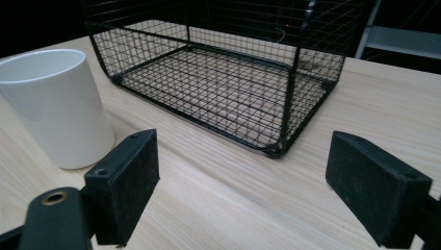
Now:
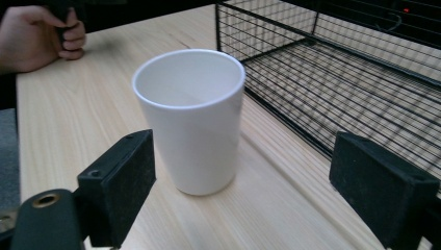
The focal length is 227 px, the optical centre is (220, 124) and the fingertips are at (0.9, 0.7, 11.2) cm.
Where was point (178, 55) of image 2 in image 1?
[25, 59]
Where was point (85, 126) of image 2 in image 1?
out of view
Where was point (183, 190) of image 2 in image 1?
[65, 167]
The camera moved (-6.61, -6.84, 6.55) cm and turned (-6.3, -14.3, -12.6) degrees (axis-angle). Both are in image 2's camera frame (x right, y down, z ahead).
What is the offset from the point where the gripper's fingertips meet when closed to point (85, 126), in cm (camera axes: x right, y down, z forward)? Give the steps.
Match in image 1: out of view, so can't triangulate
Depth ≈ 26.5 cm
Right of the camera = (x − centre x) × depth / focal length = (85 − 220) × 26.5 / 227 = -15.8 cm
Down from the camera = (y − centre y) × depth / focal length = (126 − 124) × 26.5 / 227 = 0.2 cm
From the fingertips = (right, down, depth) − fingertips = (-15.8, 0.2, 26.5) − (0.9, 0.7, 11.2) = (-16.7, -0.5, 15.3) cm
Between the fingers? no
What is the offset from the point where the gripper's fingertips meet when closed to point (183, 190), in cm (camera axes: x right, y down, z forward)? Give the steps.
Match in image 1: (65, 167)
Lens distortion: small
Without the rotation = (65, 167) rotated by (6.3, 14.3, 12.6) degrees = (135, 113)
Disparity in y = 113 − 190 = -77 px
Pixels from centre = 113 − 124 = -11 px
Depth = (focal length × move down − pixels from centre × move ahead) / disparity = (227 × (-6.84) − (-11) × 6.55) / (-77) = (-1552.68 − (-72.05)) / (-77) = -1480.63 / (-77) = 19.2 cm
Right of the camera = (x − centre x) × depth / focal length = (183 − 220) × 19.2 / 227 = -3.1 cm
Down from the camera = (y − centre y) × depth / focal length = (190 − 124) × 19.2 / 227 = 5.6 cm
From the fingertips = (right, down, depth) − fingertips = (-3.1, 5.6, 19.2) − (0.9, 0.7, 11.2) = (-4.0, 4.9, 8.0) cm
Between the fingers? no
